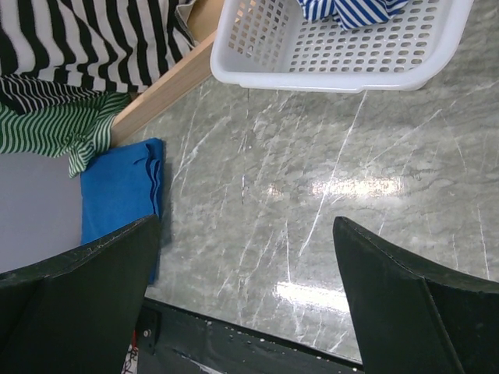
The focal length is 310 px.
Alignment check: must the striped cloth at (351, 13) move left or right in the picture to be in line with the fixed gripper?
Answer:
left
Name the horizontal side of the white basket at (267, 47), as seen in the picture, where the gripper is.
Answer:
left
